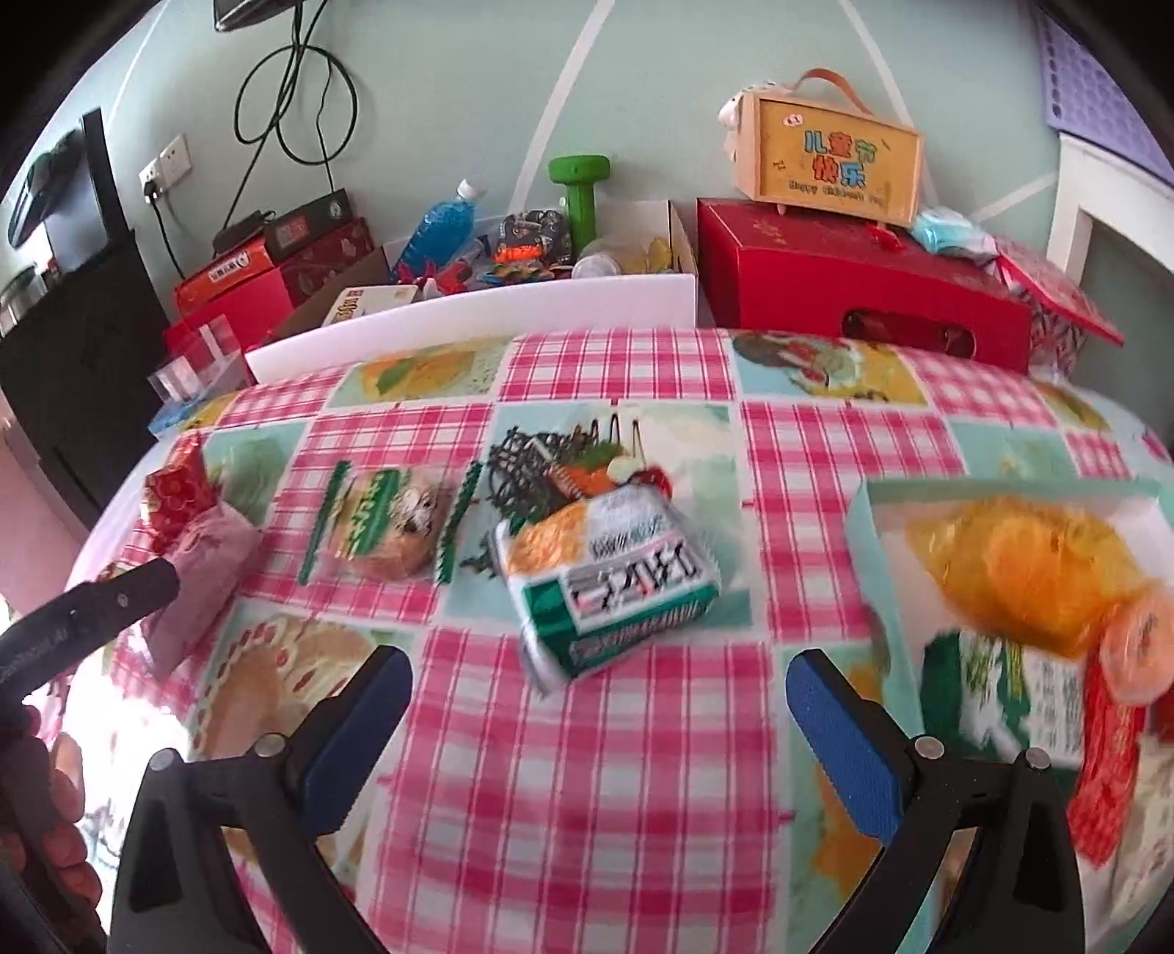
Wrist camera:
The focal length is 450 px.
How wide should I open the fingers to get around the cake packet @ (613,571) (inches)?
About 2.4 inches
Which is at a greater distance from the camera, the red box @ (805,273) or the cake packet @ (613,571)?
The red box
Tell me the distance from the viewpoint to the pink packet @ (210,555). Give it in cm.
About 15.8 centimeters
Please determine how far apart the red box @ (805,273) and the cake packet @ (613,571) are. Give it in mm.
About 300 millimeters
